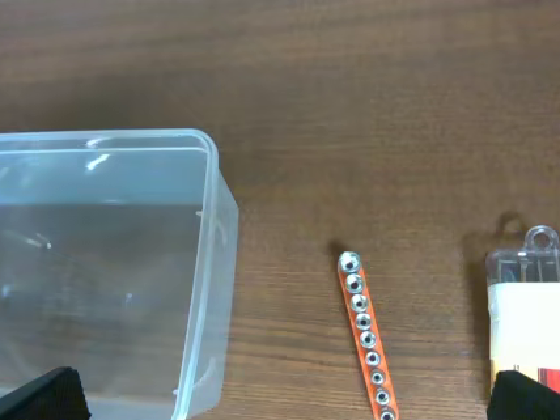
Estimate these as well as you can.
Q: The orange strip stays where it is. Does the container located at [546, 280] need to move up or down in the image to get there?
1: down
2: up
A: 1
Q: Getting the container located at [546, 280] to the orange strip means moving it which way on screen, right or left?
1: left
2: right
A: 1
